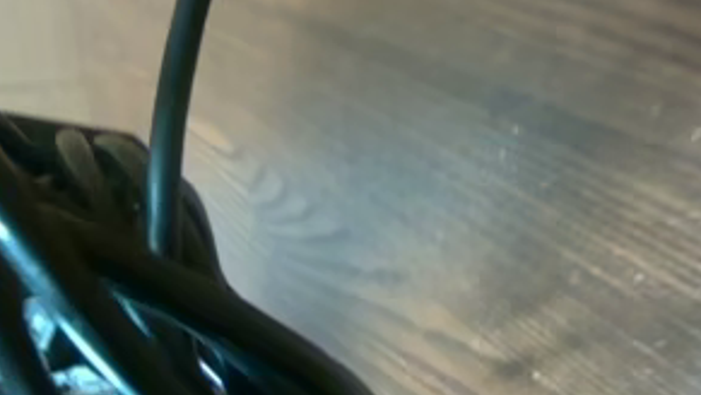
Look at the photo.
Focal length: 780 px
[request] which of pixel (634, 309) and pixel (369, 208) does the camera see from farther away
[reply] From the camera's viewpoint, the farther of pixel (634, 309) and pixel (369, 208) is pixel (369, 208).
[request] which one closer to camera, pixel (401, 44) or pixel (283, 355)?
[reply] When pixel (401, 44) and pixel (283, 355) are compared by distance to the camera, the closer is pixel (283, 355).
[request] Please give distance of pixel (401, 44) from pixel (369, 208).
[reply] From pixel (401, 44) to pixel (369, 208) it is 7.5 centimeters.
[request] In terms of depth, which comes first from the camera: pixel (666, 381) or pixel (328, 119)?
[reply] Of pixel (666, 381) and pixel (328, 119), the lower depth value goes to pixel (666, 381).
[request] dist pixel (283, 355) to pixel (666, 381)?
[reply] A straight line from pixel (283, 355) to pixel (666, 381) would be 15.0 centimeters long.
[request] Camera-to-pixel (625, 295) range?
[reply] The distance between the lens and pixel (625, 295) is 21.5 centimeters.
[request] Using depth, how far is pixel (625, 295) from pixel (634, 309)?
[reply] Taking depth into account, pixel (625, 295) and pixel (634, 309) are 0.5 centimeters apart.
